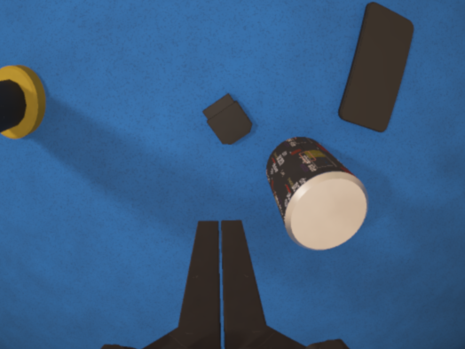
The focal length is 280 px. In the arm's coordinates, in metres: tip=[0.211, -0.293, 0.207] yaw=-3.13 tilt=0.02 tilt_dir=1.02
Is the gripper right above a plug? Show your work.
Plug: at (227, 120)
Spot straight below the gripper: (220, 121)
Error right in the picture ≈ 0.007 m
Error up in the picture ≈ 0.001 m
Picture right, in the arm's axes = (cos(yaw), sin(yaw)) = (cos(-3.13), sin(-3.13)) = (-1.000, -0.012)
Picture up, in the arm's axes = (-sin(yaw), cos(yaw)) = (0.012, -1.000)
Move = error right × picture right + error up × picture up = 0.007 × (-1.000, -0.012) + 0.001 × (0.012, -1.000) = (-0.007, -0.001) m
Target = tip + move = (0.211, -0.293) + (-0.007, -0.001) = (0.204, -0.294) m
Length of the move = √((-0.007)² + (-0.001)²) = 0.007 m
Lined up (within 0.02 m)? 0.007 < 0.02, so yes
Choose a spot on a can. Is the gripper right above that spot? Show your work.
Can: at (315, 194)
Spot straight below the gripper: (220, 121)
Error right in the picture ≈ 0.071 m
Error up in the picture ≈ -0.035 m
Picture right, in the arm's axes = (cos(yaw), sin(yaw)) = (cos(-3.13), sin(-3.13)) = (-1.000, -0.012)
Picture up, in the arm's axes = (-sin(yaw), cos(yaw)) = (0.012, -1.000)
Move = error right × picture right + error up × picture up = 0.071 × (-1.000, -0.012) + (-0.035) × (0.012, -1.000) = (-0.071, 0.034) m
Target = tip + move = (0.211, -0.293) + (-0.071, 0.034) = (0.140, -0.259) m
Length of the move = √((-0.071)² + 0.034²) = 0.079 m
Lined up (within 0.02 m)? 0.079 ≥ 0.02, so no
